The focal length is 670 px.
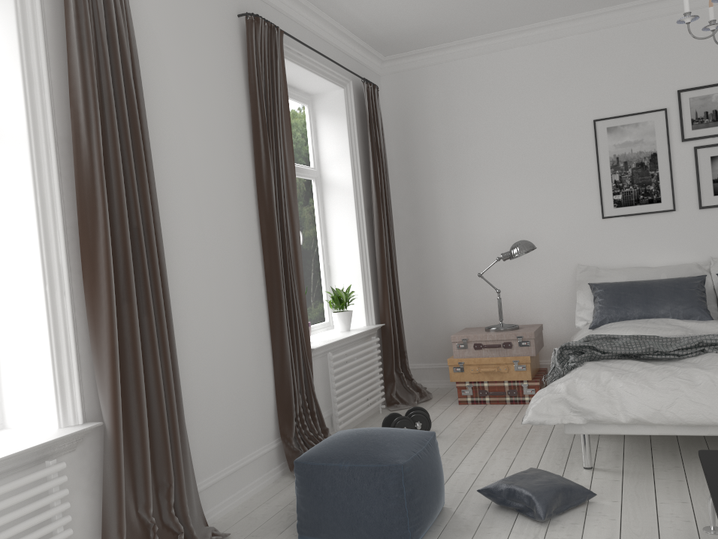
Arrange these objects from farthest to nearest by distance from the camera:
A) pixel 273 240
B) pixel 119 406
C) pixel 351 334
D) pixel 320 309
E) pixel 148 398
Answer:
pixel 320 309 → pixel 351 334 → pixel 273 240 → pixel 148 398 → pixel 119 406

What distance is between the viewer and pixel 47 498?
226 centimetres

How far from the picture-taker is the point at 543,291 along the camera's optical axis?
569cm

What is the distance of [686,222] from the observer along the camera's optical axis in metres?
5.25

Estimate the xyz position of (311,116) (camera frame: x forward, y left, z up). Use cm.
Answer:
(548, 39, 126)

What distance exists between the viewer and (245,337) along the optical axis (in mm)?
3686

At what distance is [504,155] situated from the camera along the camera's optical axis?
5762 millimetres

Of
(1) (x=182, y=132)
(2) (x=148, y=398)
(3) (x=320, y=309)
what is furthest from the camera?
(3) (x=320, y=309)

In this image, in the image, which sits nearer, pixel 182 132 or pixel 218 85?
pixel 182 132

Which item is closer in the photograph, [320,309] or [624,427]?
[624,427]

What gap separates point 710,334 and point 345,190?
9.42 ft

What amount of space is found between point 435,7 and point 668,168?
7.28 ft

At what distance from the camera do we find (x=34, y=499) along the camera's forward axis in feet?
7.68

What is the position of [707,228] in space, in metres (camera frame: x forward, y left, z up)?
(5.20, -2.71, 0.32)

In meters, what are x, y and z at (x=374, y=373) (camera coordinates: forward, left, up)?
(5.10, -0.12, -0.80)

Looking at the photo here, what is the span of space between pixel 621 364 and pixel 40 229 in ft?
9.43

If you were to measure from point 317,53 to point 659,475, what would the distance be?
3.54 metres

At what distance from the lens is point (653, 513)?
2.87 metres

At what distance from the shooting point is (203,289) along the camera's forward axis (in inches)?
132

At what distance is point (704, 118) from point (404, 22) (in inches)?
95.9

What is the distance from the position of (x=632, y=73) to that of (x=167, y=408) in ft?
14.7

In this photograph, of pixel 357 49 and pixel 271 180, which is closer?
pixel 271 180

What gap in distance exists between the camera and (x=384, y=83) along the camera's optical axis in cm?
614
